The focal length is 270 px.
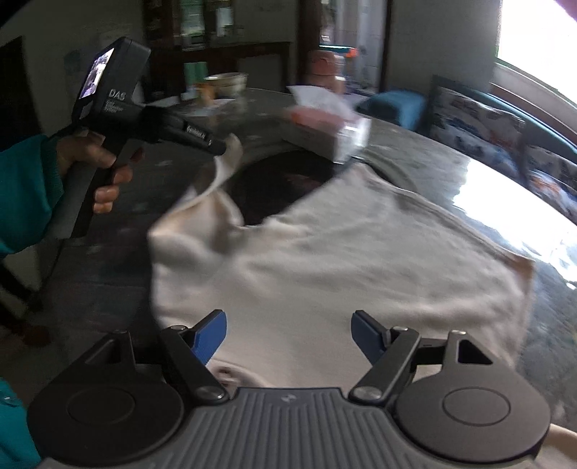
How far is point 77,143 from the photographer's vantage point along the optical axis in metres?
0.16

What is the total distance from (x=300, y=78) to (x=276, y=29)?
22.46 inches

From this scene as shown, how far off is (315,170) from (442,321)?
26.4cm

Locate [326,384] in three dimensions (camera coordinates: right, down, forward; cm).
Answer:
(2.5, 9.0, 16.2)

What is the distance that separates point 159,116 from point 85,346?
21.0 centimetres

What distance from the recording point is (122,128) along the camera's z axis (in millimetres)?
179

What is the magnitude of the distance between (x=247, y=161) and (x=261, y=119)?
0.19 metres

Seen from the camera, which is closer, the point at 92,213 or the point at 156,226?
the point at 92,213

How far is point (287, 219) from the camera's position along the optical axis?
275 mm

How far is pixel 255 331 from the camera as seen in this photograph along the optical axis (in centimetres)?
18.7

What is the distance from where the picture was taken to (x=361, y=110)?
113.3 centimetres

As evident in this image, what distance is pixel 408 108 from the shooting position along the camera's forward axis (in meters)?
1.13

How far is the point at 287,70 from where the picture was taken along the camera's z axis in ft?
6.93

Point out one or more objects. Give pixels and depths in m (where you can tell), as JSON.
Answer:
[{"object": "sleeve", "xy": [225, 173]}, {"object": "cream garment", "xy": [343, 260], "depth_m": 0.243}]

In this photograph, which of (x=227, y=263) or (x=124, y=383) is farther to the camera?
(x=227, y=263)

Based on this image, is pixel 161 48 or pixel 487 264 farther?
pixel 161 48

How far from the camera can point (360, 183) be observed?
0.33 m

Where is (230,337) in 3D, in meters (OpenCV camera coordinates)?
(-0.042, 0.063, 0.182)
